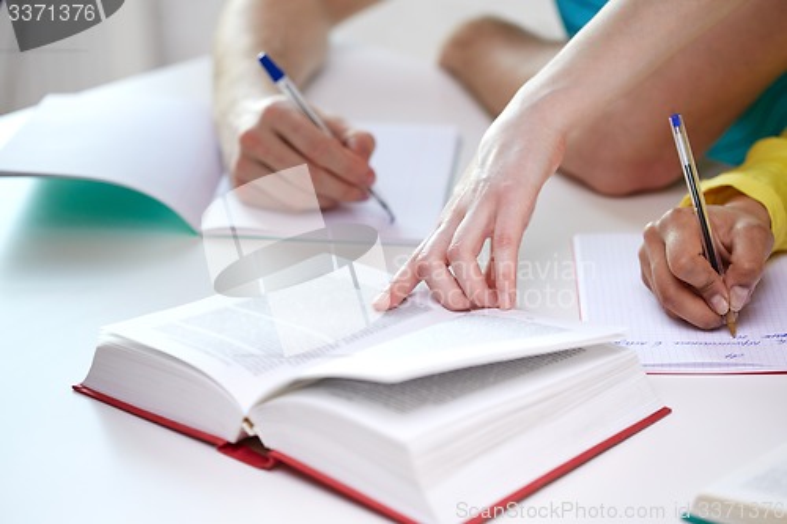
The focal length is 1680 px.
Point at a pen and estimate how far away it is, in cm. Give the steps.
Pixel: (699, 203)
Endpoints: (674, 115), (734, 335)
Size in the image = √((734 − 674)² + (335 − 115)²) = 228 px
True size ≈ 13.8 cm
Distance from the camera = focal length × true size / size in the image = 1680 × 13.8 / 228 = 101.7 cm
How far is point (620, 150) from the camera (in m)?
1.24
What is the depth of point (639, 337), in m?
1.01
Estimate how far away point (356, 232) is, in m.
1.19
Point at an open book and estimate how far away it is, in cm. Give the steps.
Pixel: (383, 394)
Endpoints: (95, 365), (666, 413)
Size in the image = √((666 − 95)² + (413 − 365)²) = 573 px
True size ≈ 30.5 cm
Distance from the camera = focal length × true size / size in the image = 1680 × 30.5 / 573 = 89.4 cm
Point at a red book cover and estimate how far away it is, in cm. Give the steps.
Pixel: (273, 460)
Endpoints: (74, 389), (660, 417)
Size in the image = √((660 − 74)² + (417 − 389)²) = 587 px
True size ≈ 31.5 cm
Distance from the camera = focal length × true size / size in the image = 1680 × 31.5 / 587 = 90.2 cm
